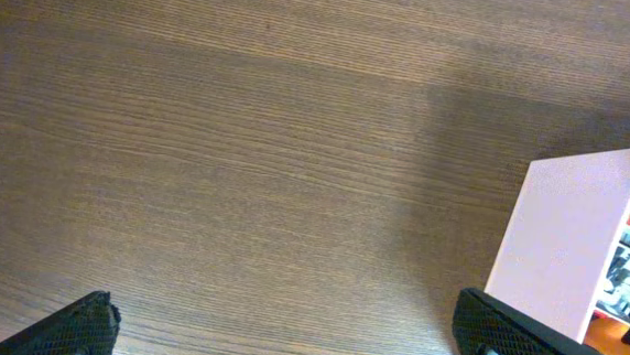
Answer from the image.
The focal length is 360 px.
(1) Looking at the gripper, is the white-walled box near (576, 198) off to its left or its right?
Solution: It's right for the white-walled box.
(2) Given the gripper's current pointing direction, how far ahead of the fingertips is the white-walled box in inches? Roughly is fine.
Solution: Close to 6 inches.
